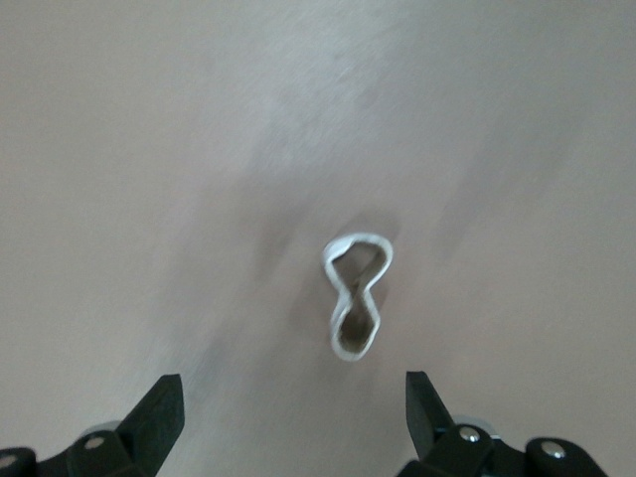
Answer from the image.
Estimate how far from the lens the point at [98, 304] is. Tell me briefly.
Looks like 21 cm.
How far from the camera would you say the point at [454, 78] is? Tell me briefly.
19 cm.
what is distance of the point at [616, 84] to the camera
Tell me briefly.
Somewhere near 20 cm.
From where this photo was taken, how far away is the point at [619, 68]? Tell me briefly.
Somewhere near 20 cm.
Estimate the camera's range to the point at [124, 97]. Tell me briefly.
Approximately 19 cm.
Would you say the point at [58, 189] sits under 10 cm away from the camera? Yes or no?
no
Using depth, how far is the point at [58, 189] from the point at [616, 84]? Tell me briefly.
~29 cm
